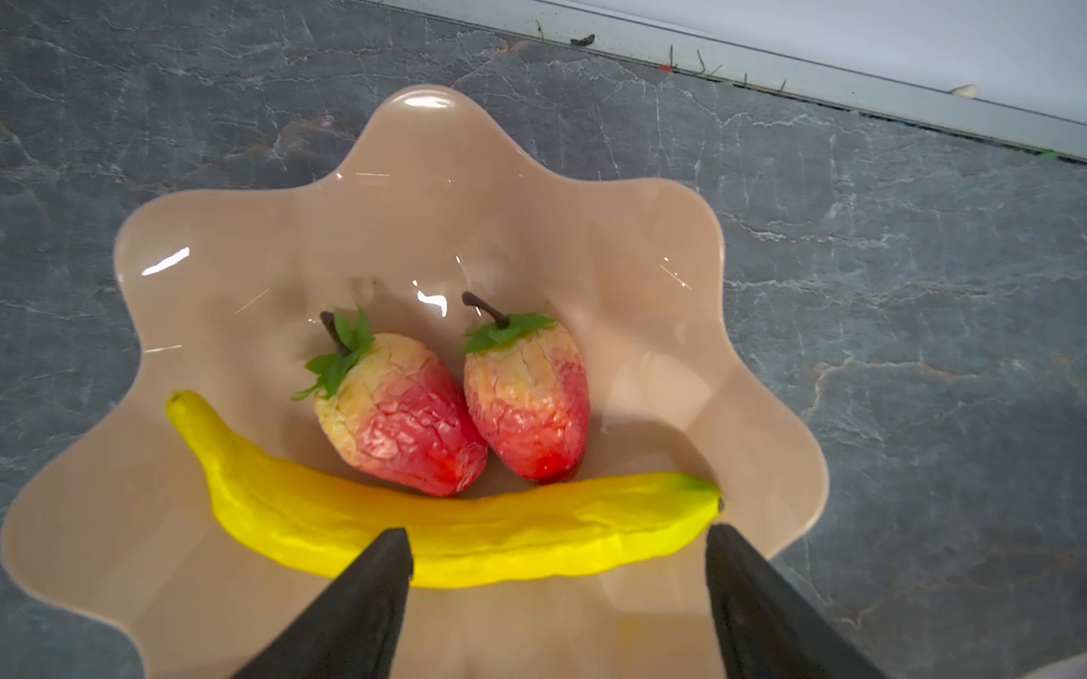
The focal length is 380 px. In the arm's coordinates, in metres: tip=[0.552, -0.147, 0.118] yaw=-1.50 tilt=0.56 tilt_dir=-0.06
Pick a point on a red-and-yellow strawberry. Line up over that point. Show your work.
Red-and-yellow strawberry: at (390, 406)
Going straight down, the gripper lands at: (532, 478)
Offset right in the picture ≈ -0.053 m
Offset up in the picture ≈ 0.030 m
Picture right, in the arm's axes = (cos(yaw), sin(yaw)) = (cos(-1.50), sin(-1.50)) = (0.071, -0.997)
Picture up, in the arm's axes = (-sin(yaw), cos(yaw)) = (0.997, 0.071)
Move = offset right · picture right + offset up · picture up = -0.053 · (0.071, -0.997) + 0.030 · (0.997, 0.071) = (0.026, 0.055) m
Goal = tip + move = (0.552, -0.147) + (0.026, 0.055) = (0.578, -0.092) m
Length of the move = √(0.026² + 0.055²) = 0.061 m
Lined up already (within 0.02 m)? 0.061 ≥ 0.02, so no
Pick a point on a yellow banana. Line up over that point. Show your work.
Yellow banana: at (300, 515)
Going straight down, the gripper lands at: (532, 478)
Offset right in the picture ≈ -0.085 m
Offset up in the picture ≈ -0.006 m
Picture right, in the arm's axes = (cos(yaw), sin(yaw)) = (cos(-1.50), sin(-1.50)) = (0.071, -0.997)
Picture up, in the arm's axes = (-sin(yaw), cos(yaw)) = (0.997, 0.071)
Move = offset right · picture right + offset up · picture up = -0.085 · (0.071, -0.997) + (-0.006) · (0.997, 0.071) = (-0.012, 0.084) m
Goal = tip + move = (0.552, -0.147) + (-0.012, 0.084) = (0.540, -0.063) m
Length of the move = √((-0.012)² + 0.084²) = 0.085 m
Lined up already (within 0.02 m)? 0.085 ≥ 0.02, so no
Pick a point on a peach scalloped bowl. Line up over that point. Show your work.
Peach scalloped bowl: at (439, 215)
Going straight down, the gripper lands at: (532, 478)
Offset right in the picture ≈ -0.037 m
Offset up in the picture ≈ 0.098 m
Picture right, in the arm's axes = (cos(yaw), sin(yaw)) = (cos(-1.50), sin(-1.50)) = (0.071, -0.997)
Picture up, in the arm's axes = (-sin(yaw), cos(yaw)) = (0.997, 0.071)
Move = offset right · picture right + offset up · picture up = -0.037 · (0.071, -0.997) + 0.098 · (0.997, 0.071) = (0.095, 0.044) m
Goal = tip + move = (0.552, -0.147) + (0.095, 0.044) = (0.647, -0.103) m
Length of the move = √(0.095² + 0.044²) = 0.105 m
Lined up already (within 0.02 m)? 0.105 ≥ 0.02, so no
